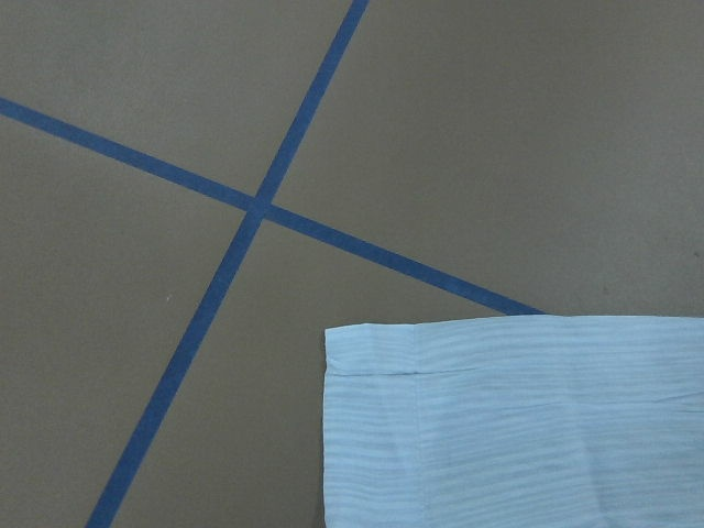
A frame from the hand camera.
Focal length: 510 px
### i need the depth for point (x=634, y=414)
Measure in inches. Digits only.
10.7

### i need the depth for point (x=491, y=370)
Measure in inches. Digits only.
10.7

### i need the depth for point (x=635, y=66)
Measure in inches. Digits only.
14.2

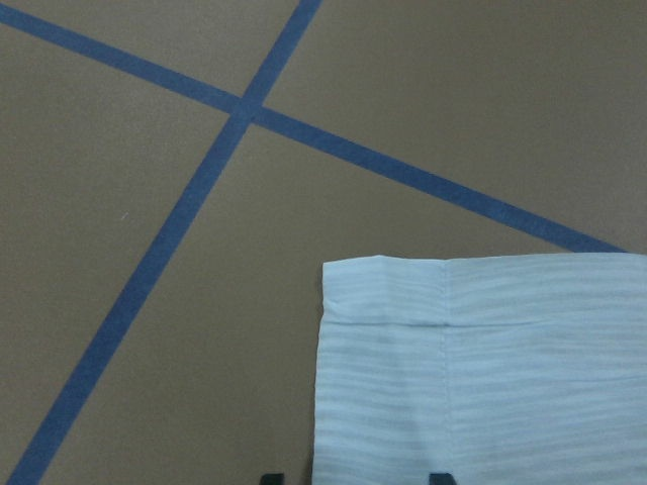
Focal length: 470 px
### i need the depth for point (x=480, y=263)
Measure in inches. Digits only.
7.3

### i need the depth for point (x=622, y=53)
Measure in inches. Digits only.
8.9

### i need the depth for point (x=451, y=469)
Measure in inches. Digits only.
6.2

